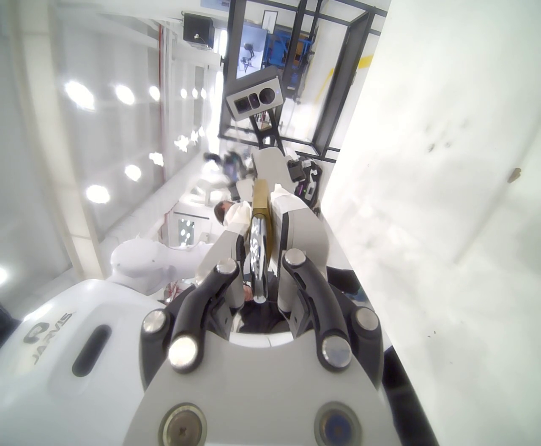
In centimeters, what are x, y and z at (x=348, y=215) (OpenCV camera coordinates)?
(18.1, 0.0, 46.5)

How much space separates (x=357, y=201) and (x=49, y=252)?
497.6cm

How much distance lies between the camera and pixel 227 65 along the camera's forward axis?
1044 mm

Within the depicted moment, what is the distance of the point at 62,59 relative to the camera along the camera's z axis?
2478 mm

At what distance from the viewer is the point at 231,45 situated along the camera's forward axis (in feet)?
3.262

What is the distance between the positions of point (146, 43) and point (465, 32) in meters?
5.268

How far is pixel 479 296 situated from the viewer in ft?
0.587

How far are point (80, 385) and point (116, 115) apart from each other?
467.4cm

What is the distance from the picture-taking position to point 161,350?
0.208 feet

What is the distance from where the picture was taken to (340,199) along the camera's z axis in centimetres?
51.9

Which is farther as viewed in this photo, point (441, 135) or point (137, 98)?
point (137, 98)

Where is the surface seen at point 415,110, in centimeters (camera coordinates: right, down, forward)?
(22.6, -16.2, 30.2)

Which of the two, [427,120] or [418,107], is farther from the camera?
[418,107]

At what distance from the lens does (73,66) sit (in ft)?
8.661

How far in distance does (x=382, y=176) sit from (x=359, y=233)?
4.65 inches

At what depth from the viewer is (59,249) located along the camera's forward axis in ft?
11.293

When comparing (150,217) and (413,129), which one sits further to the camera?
(150,217)

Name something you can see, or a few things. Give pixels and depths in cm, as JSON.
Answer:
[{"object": "brass padlock", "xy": [262, 199], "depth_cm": 13.0}]
